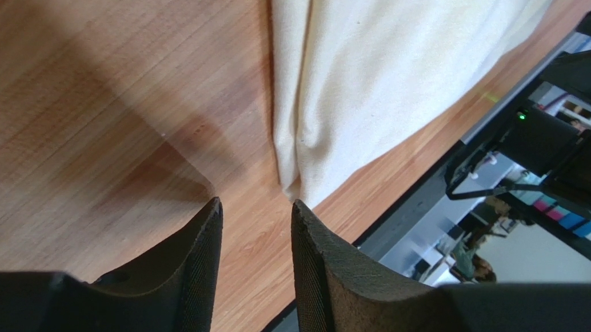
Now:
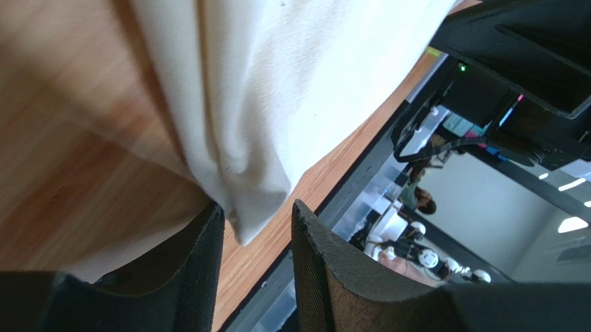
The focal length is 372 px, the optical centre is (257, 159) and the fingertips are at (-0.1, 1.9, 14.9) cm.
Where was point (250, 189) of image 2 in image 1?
[315, 163]
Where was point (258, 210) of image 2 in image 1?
[318, 183]
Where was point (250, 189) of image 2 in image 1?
[315, 163]
